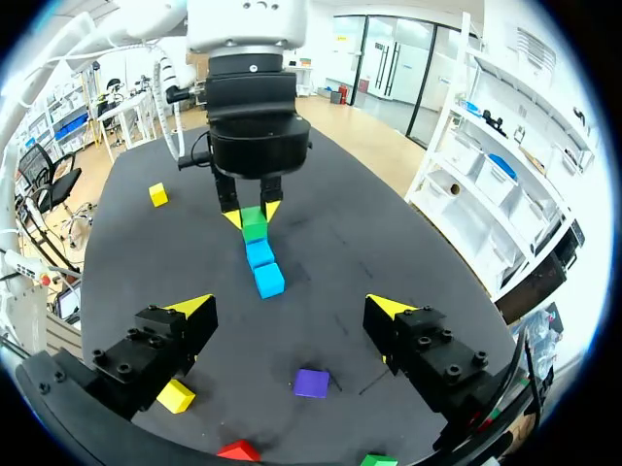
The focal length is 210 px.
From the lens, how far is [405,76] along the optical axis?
7.800 feet

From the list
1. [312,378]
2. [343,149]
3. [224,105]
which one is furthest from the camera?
[343,149]

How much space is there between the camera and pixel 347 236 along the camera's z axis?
1.100 ft

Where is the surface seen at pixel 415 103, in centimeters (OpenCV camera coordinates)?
(187.4, -197.0, 245.2)

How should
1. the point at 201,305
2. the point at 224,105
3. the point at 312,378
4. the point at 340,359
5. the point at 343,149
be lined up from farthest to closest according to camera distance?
the point at 343,149, the point at 340,359, the point at 312,378, the point at 224,105, the point at 201,305

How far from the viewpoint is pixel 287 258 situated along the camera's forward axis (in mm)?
294

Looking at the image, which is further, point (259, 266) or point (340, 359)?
point (259, 266)

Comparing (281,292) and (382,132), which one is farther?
(382,132)

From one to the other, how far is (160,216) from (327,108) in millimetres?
3798

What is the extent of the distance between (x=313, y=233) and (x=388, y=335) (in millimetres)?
260

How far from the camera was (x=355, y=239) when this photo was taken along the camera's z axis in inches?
13.07

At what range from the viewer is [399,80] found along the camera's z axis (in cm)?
252.8

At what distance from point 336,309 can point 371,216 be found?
199mm

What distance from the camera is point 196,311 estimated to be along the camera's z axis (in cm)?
8.4

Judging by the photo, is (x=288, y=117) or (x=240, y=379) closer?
(x=288, y=117)

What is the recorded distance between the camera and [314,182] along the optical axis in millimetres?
428

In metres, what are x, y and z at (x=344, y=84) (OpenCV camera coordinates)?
(0.979, -2.992, 3.512)

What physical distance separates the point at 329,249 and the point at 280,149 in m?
0.221

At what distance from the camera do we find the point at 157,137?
2337 millimetres

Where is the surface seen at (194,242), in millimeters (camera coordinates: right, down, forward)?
(-162, 25, 295)

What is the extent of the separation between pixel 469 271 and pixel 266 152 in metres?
0.434

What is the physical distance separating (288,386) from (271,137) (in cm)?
23.8

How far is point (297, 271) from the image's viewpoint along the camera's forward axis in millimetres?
282
